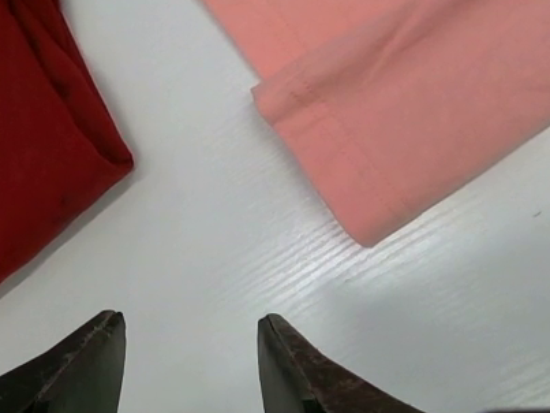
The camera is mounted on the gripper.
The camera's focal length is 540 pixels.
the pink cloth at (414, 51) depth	9 inches
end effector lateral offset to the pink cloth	right: 4 inches
